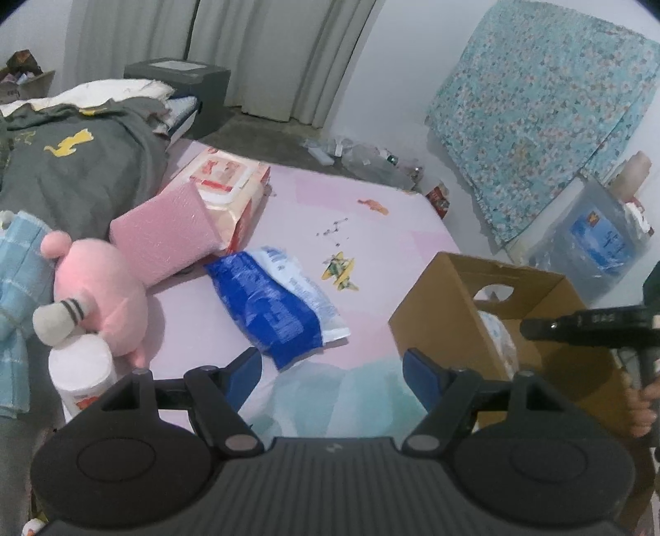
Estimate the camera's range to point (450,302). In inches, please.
Roughly 10.0 in from the viewpoint.

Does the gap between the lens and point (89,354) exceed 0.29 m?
No.

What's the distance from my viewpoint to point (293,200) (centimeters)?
45.9 cm from the camera.

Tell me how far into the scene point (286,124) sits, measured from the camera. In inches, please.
Roughly 76.6 in.

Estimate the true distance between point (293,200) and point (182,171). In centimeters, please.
18.0 cm

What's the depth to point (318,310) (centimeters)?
27.3 cm from the camera.

